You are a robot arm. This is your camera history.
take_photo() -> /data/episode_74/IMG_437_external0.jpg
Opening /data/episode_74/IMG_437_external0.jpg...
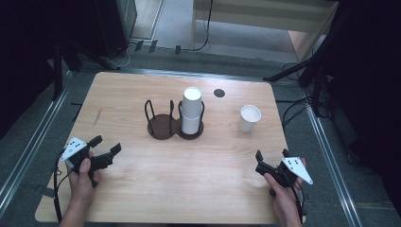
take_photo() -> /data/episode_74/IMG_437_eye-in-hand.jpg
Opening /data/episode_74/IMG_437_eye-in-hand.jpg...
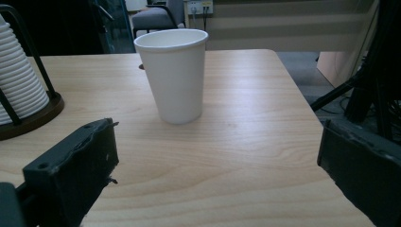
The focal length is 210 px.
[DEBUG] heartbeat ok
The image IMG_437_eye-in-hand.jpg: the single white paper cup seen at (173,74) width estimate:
6.0 centimetres
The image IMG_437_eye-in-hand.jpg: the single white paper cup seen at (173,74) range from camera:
19.7 centimetres
